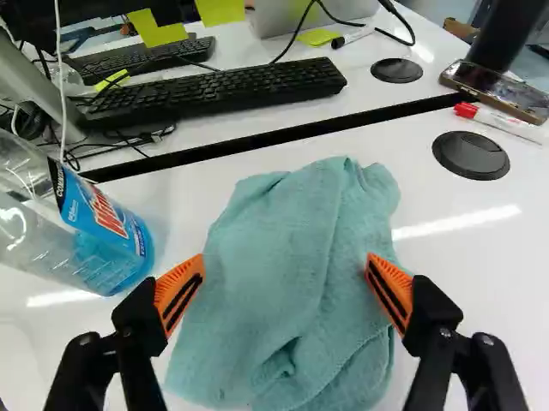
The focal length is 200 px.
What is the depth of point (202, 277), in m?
0.18
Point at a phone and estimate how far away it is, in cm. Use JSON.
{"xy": [497, 90], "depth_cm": 30.2}
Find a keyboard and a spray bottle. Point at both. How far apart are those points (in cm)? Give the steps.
Keyboard: at (220, 93), depth ≈ 33.6 cm
Spray bottle: at (82, 227), depth ≈ 14.9 cm
Gap in the image plane ≈ 21.3 cm
Depth gap = 33.6 − 14.9 = 18.7 cm
Distance = √(gap in the image plane² + depth gap²) = √(21.3² + 18.7²) = 28.3 cm
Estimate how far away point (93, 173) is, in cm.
30.8
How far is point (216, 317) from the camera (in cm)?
17.1
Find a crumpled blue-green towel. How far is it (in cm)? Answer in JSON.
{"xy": [296, 266], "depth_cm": 17.9}
